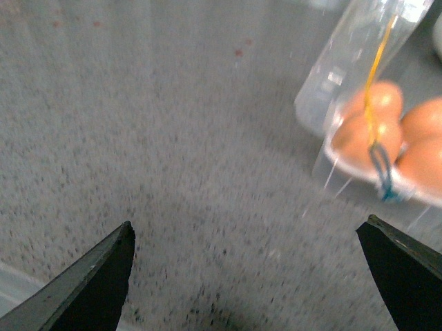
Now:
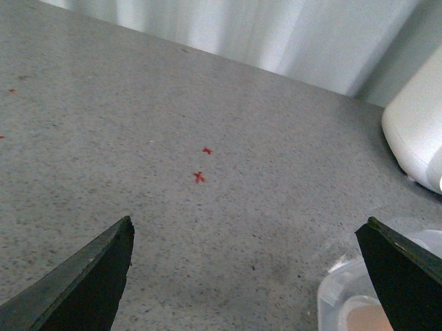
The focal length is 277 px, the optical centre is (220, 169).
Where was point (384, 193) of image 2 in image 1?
[424, 84]
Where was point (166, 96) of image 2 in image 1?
[226, 16]
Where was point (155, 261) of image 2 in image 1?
[199, 82]
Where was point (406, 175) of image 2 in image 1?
out of view
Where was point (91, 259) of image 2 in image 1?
on the gripper
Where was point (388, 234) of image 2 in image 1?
on the gripper
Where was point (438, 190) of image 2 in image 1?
out of view
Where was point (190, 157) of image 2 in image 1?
[239, 45]
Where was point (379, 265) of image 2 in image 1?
on the gripper
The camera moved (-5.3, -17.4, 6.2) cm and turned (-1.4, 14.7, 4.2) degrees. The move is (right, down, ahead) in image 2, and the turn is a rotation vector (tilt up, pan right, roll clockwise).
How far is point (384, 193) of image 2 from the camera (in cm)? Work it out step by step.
In image 1: (424, 84)
Lens distortion: small
Corrected for the turn = (424, 84) rotated by (1.4, -14.7, -4.2) degrees = (325, 78)
Shift in y = 78 - 193 = -115 px
Pixels from centre = 78 - 169 = -91 px
Depth = (focal length * move down - pixels from centre * move ahead) / shift = (277 * (-17.4) - (-91) * 6.2) / (-115) = (-4819.8 - (-564.2)) / (-115) = -4255.6 / (-115) = 37.0 cm
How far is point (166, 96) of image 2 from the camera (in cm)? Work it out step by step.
In image 1: (226, 16)
Lens distortion: small
Corrected for the turn = (226, 16) rotated by (1.4, -14.7, -4.2) degrees = (141, 4)
Shift in y = 4 - 96 = -92 px
Pixels from centre = 4 - 169 = -165 px
Depth = (focal length * move down - pixels from centre * move ahead) / shift = (277 * (-17.4) - (-165) * 6.2) / (-92) = (-4819.8 - (-1023)) / (-92) = -3796.8 / (-92) = 41.3 cm
